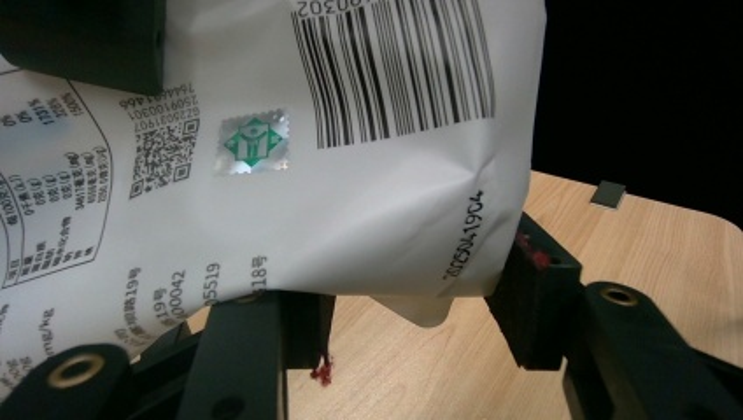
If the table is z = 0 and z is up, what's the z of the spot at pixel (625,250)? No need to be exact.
roughly 0 centimeters

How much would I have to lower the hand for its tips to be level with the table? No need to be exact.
roughly 11 centimeters

